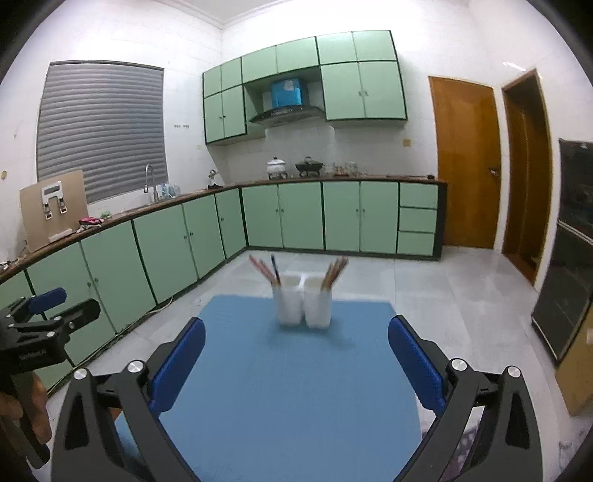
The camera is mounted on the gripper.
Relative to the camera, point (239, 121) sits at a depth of 7.4 ft.
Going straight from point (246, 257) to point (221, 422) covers 7.3 ft.
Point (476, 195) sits 6.6 ft from the camera.
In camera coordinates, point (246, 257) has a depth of 8.2 ft.
